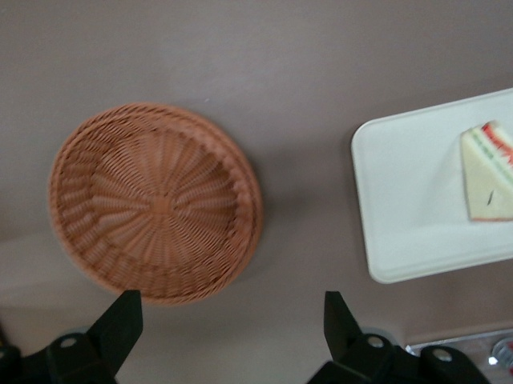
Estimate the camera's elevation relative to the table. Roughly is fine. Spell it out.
forty-six centimetres
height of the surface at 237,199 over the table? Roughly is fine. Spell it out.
two centimetres
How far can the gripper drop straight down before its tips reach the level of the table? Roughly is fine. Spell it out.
thirty-one centimetres
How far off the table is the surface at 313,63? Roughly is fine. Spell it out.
zero centimetres
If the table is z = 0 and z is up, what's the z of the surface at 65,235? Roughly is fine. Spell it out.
five centimetres
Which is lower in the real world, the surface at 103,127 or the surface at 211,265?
the surface at 211,265
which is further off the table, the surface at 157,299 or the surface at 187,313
the surface at 157,299
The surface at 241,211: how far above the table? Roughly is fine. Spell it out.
three centimetres
